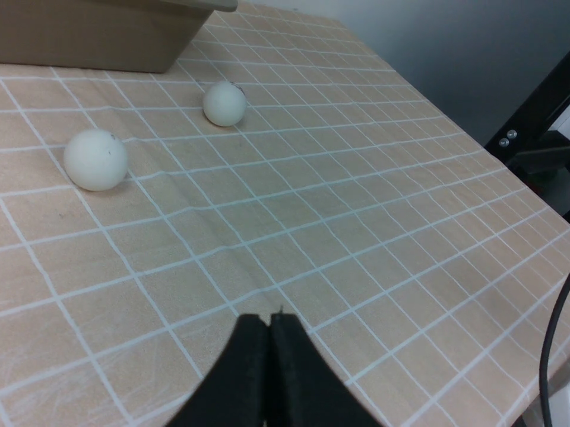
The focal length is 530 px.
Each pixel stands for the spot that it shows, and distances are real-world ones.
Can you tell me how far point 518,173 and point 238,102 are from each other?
0.654 meters

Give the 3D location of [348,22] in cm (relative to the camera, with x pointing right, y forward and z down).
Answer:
(11.0, 94.3, -33.2)

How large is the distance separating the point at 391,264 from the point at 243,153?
0.158 m

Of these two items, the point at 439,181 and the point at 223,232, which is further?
the point at 439,181

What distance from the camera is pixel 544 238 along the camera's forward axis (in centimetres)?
67.1

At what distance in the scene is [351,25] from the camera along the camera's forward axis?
953 millimetres

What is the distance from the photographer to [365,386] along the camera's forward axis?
1.108 feet

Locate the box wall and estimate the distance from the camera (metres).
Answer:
(52, 36), 0.391 metres

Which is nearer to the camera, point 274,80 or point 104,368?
point 104,368

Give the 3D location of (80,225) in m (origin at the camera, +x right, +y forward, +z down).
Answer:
(-0.122, 0.315, 0.007)

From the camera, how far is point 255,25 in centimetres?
72.5

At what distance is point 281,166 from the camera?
0.485 metres

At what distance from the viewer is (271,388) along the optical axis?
0.309ft

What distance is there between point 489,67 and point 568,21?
0.698ft

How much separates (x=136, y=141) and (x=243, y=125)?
0.423 feet

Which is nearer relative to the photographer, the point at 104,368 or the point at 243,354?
the point at 243,354

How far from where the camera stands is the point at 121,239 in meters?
0.323

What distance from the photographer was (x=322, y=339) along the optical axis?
348 millimetres
